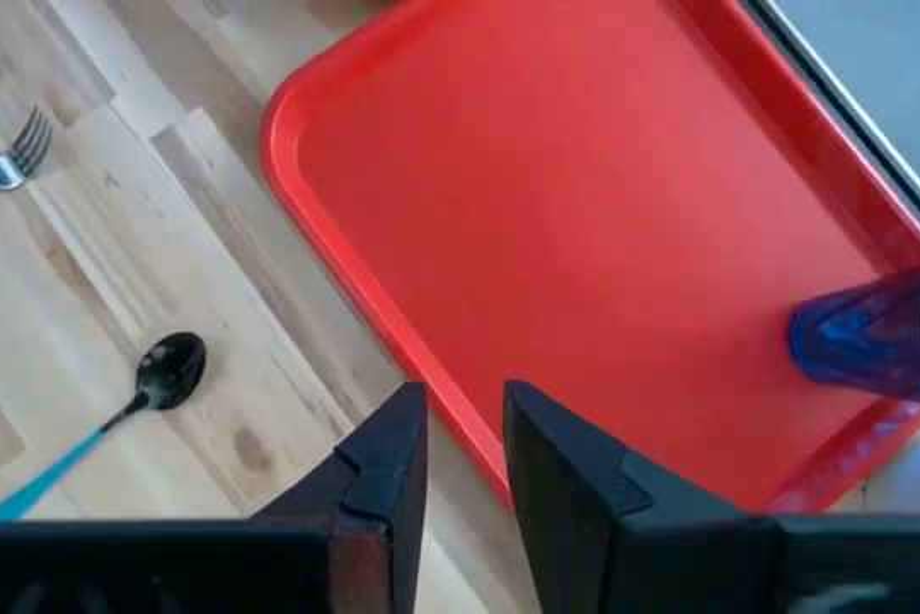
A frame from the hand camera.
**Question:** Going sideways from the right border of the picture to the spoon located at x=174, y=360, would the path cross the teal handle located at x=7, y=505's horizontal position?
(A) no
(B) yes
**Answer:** (A) no

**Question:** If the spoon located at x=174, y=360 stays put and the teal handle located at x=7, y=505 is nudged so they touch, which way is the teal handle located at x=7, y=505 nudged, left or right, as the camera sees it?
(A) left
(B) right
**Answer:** (B) right

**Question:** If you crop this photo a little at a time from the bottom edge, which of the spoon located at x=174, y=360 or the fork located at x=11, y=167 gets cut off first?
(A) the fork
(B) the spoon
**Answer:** (B) the spoon

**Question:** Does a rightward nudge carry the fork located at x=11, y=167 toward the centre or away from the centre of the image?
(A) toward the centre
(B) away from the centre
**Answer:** (A) toward the centre

